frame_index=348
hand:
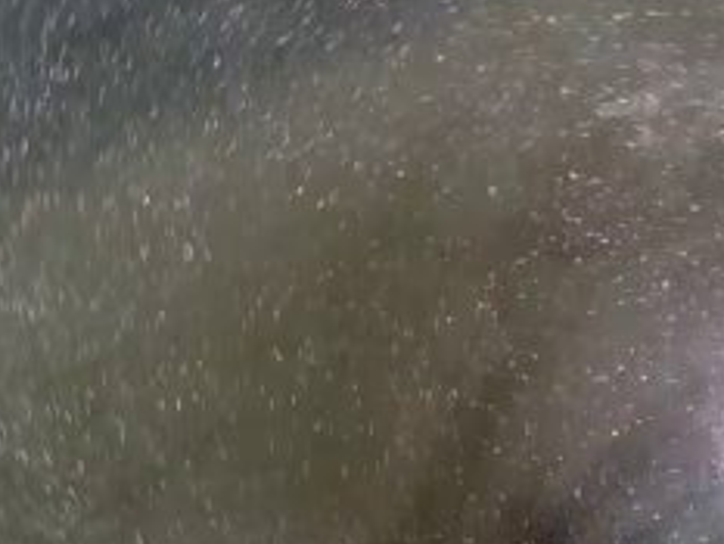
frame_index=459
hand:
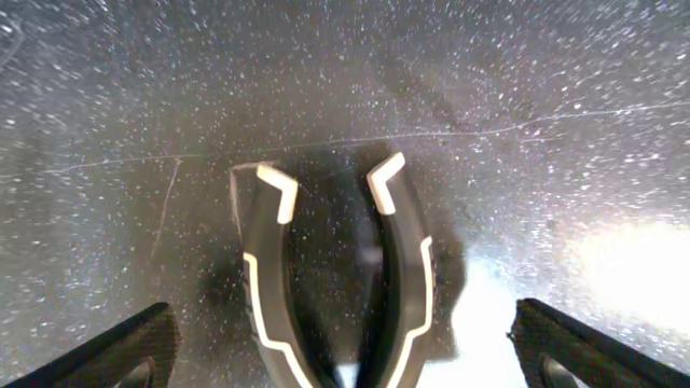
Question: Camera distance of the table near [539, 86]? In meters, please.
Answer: 0.118 m

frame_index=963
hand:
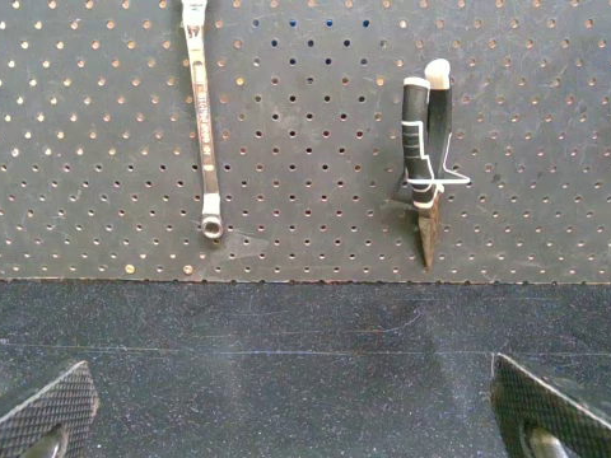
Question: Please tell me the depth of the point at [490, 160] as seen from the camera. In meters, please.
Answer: 0.334 m

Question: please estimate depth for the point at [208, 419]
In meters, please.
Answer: 0.252 m

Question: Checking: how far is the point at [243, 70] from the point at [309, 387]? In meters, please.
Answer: 0.228 m

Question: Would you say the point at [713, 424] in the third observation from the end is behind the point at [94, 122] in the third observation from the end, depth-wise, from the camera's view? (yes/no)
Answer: no

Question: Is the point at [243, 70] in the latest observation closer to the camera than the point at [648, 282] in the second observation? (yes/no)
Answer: no

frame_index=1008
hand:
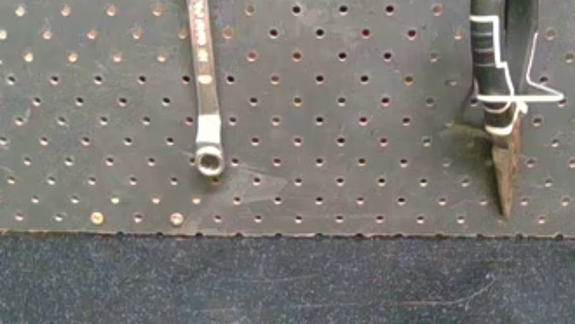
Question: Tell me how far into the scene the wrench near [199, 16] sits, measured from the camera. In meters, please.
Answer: 0.311 m

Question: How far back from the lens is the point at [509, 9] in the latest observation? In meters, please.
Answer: 0.291 m

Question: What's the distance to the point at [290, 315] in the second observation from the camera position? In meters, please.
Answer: 0.101 m

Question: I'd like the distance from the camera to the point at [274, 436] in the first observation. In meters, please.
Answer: 0.256 m

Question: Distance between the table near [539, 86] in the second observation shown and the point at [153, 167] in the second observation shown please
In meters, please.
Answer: 0.130 m

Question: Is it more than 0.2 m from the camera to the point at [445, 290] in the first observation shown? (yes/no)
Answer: yes

